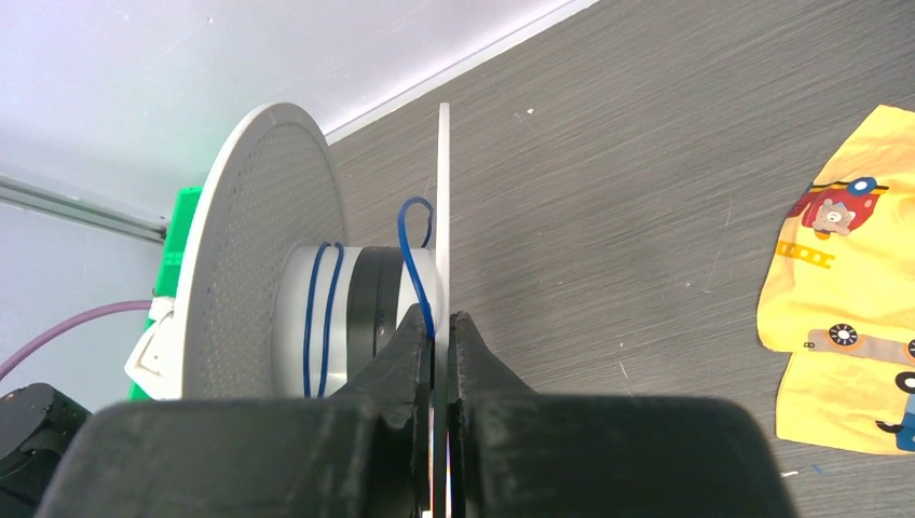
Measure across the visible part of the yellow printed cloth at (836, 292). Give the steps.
Actual span: about 25.6 cm
Edge pixels: (836, 153), (836, 447)
Apparent span = 447 - 153 = 294 px
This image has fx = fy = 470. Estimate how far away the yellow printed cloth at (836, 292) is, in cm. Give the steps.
Depth = focal length * actual span / apparent span = 470 * 25.6 / 294 = 40.9 cm
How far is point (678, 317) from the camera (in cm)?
45.3
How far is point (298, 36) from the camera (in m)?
0.588
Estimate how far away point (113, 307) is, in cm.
80.4
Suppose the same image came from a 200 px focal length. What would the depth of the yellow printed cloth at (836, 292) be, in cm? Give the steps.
Depth = focal length * actual span / apparent span = 200 * 25.6 / 294 = 17.4 cm
